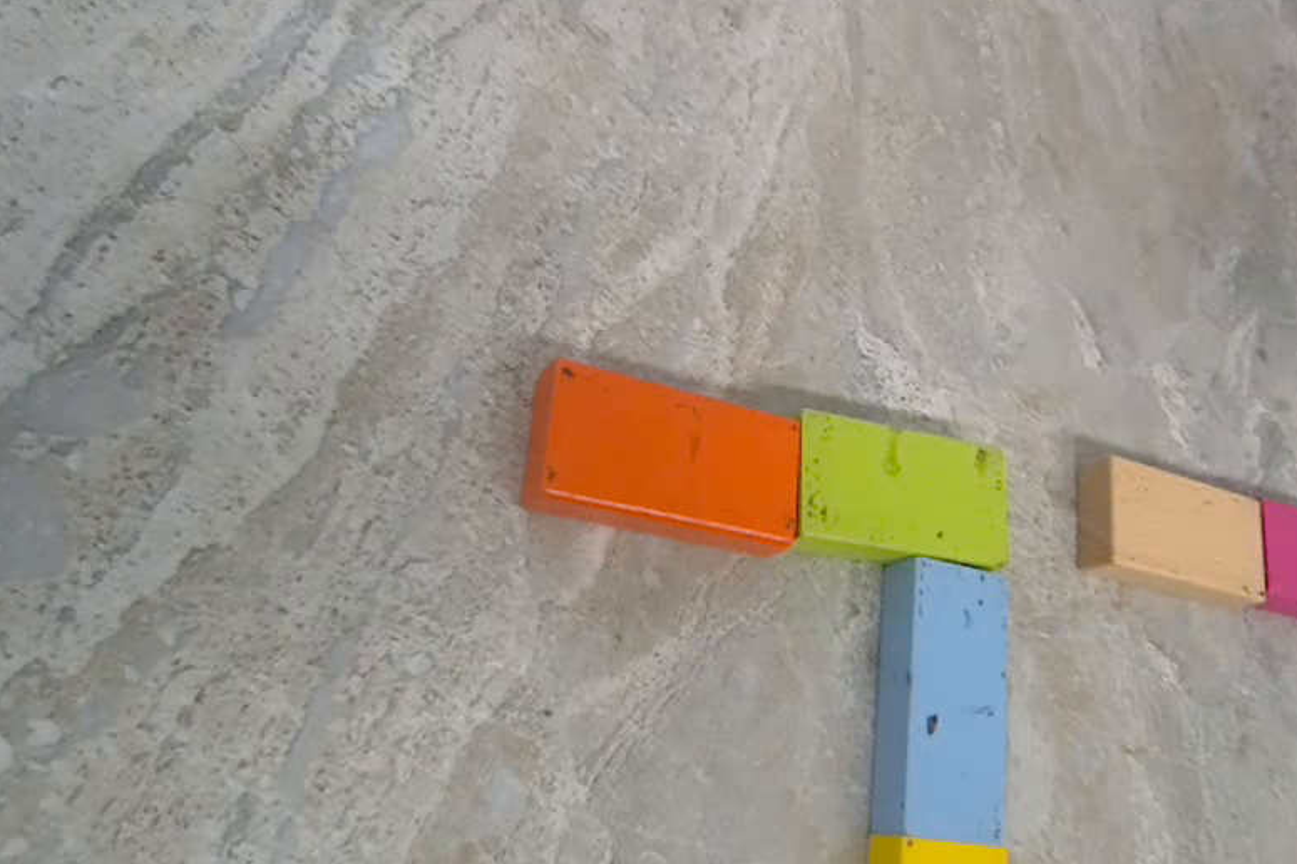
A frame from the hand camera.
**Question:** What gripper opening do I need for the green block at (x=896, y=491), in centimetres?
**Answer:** Approx. 3.0 cm

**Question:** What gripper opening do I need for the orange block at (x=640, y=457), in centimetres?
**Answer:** Approx. 3.0 cm

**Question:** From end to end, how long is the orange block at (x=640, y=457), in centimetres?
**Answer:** Approx. 6.2 cm

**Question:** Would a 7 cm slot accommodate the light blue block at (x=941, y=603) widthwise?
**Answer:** Yes

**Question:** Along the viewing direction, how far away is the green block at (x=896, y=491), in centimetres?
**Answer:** Approx. 27.3 cm

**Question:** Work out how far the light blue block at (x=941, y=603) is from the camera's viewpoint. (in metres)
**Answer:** Approx. 0.270 m

